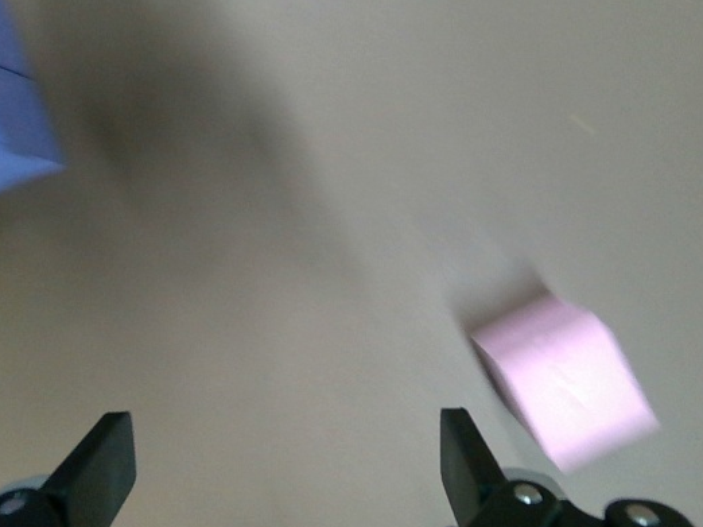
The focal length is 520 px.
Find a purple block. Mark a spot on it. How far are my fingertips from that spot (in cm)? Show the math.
Where the fingertips would meet: at (287, 415), depth ≈ 16.4 cm
Purple block: at (554, 359), depth ≈ 28.3 cm
Ahead = object depth - fingertip depth = 28.3 - 16.4 = 11.9 cm
Right of the fingertips ≈ 13.7 cm
Down from the fingertips ≈ 1.3 cm
Straight-line distance = sqrt(ahead^2 + right^2 + down^2) = sqrt(11.9^2 + 13.7^2 + 1.3^2) = 18.2 cm
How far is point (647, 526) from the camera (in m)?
0.092
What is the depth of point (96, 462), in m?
0.124
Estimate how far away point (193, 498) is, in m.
0.352
